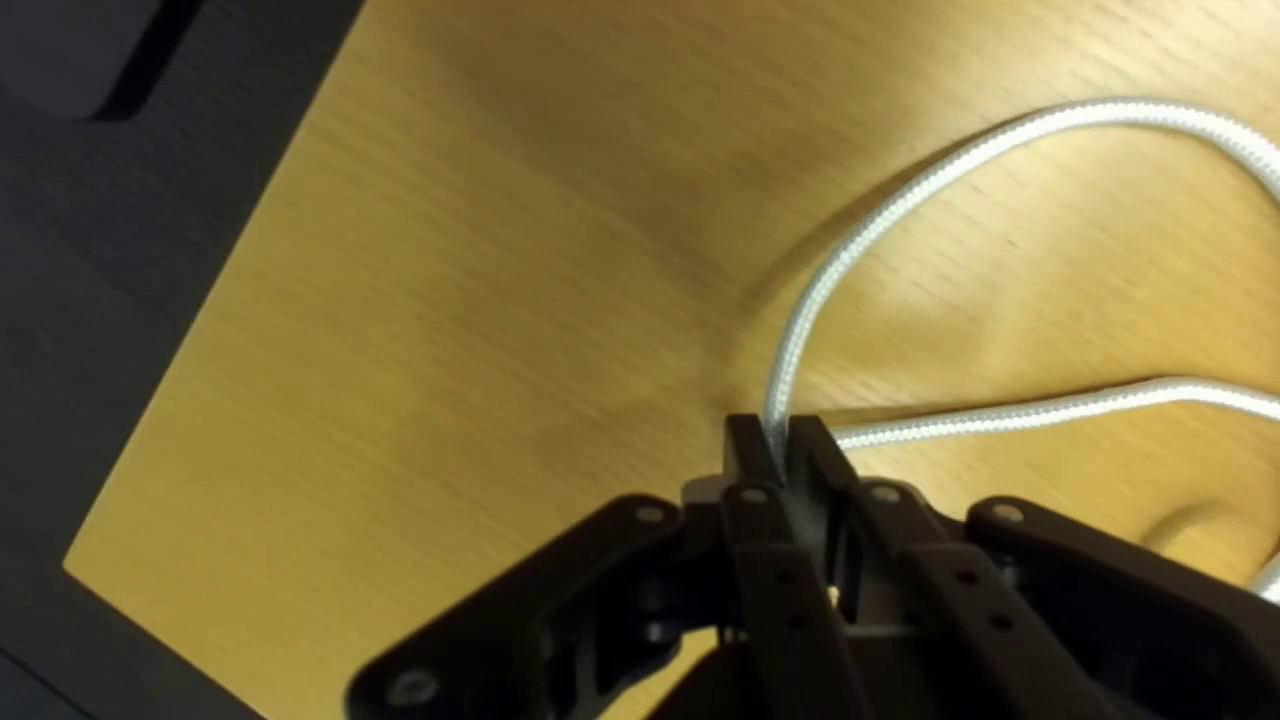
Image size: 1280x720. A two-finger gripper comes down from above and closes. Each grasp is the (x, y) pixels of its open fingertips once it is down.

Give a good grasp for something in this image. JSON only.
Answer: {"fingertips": [[798, 244], [857, 298]]}

